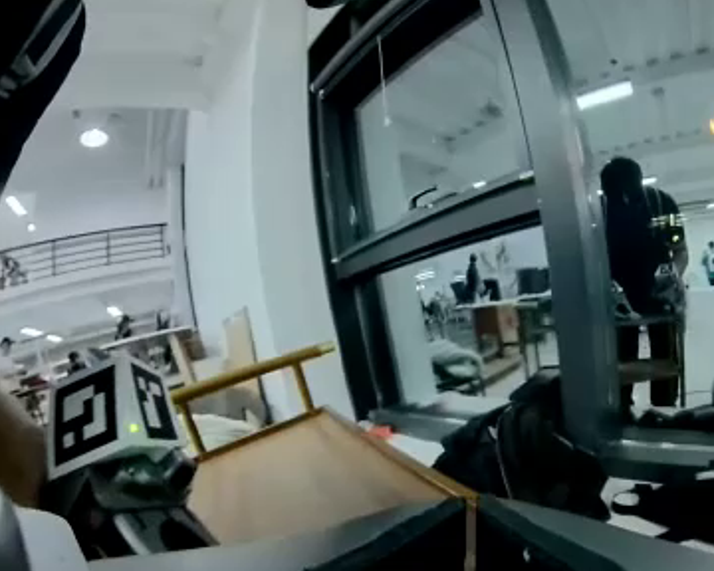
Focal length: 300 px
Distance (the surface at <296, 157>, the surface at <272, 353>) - 773 millimeters
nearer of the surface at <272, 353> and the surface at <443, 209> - The surface at <443, 209>
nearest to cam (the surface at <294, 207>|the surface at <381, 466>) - The surface at <381, 466>
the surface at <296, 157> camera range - 1279 millimeters
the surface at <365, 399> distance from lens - 1226 millimeters
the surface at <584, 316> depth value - 451 millimeters
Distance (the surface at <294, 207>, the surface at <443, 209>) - 667 millimeters
